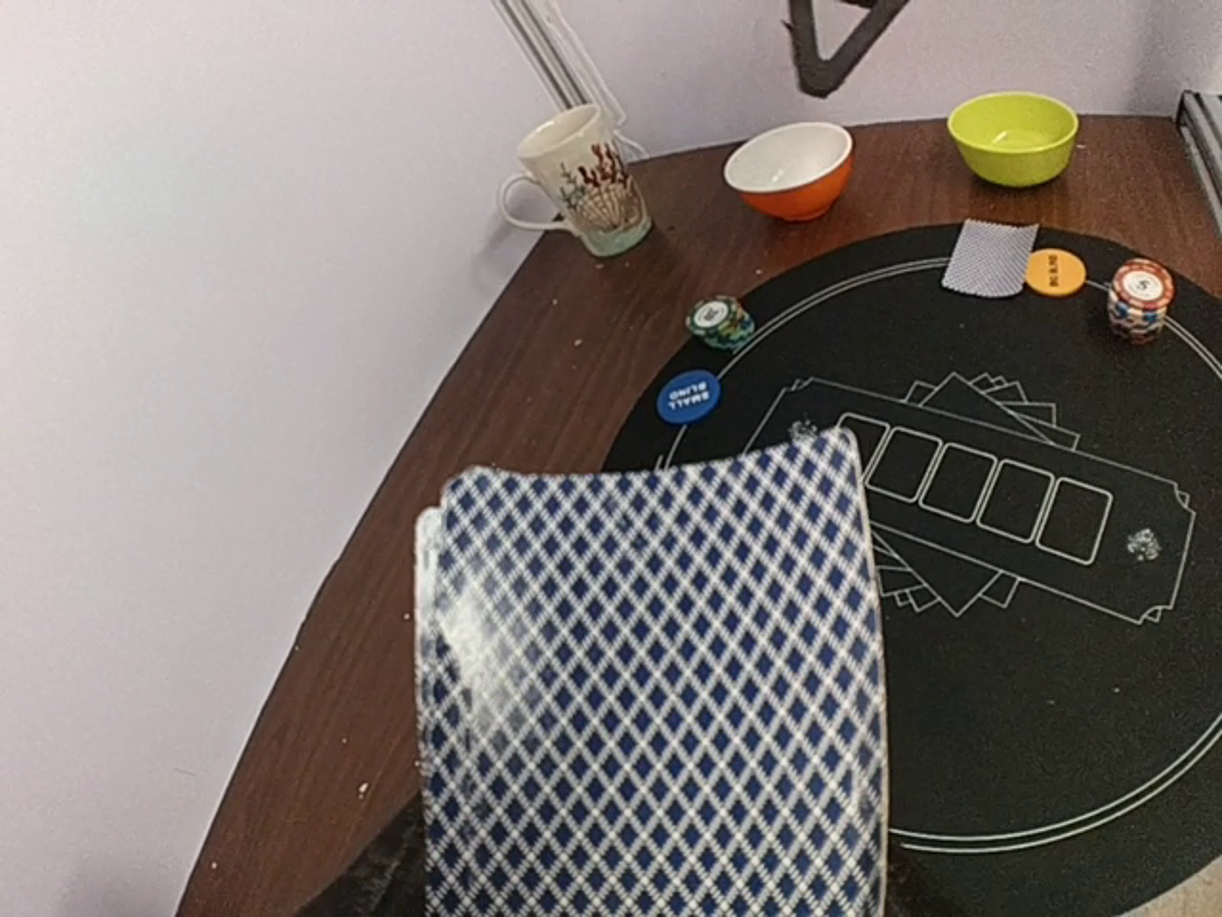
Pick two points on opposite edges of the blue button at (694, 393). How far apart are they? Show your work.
Real size ≈ 4.8 cm
Edge pixels: (660, 411), (719, 382)
Apparent size = √((719 − 660)² + (411 − 382)²) = 66 px
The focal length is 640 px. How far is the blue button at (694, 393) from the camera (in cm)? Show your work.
Depth = focal length × real size / apparent size = 640 × 4.8 / 66 = 46.5 cm
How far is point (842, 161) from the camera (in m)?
0.47
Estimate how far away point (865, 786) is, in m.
0.06
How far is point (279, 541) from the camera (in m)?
0.52
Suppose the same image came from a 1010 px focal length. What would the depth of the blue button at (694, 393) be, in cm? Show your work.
Depth = focal length × real size / apparent size = 1010 × 4.8 / 66 = 73.5 cm
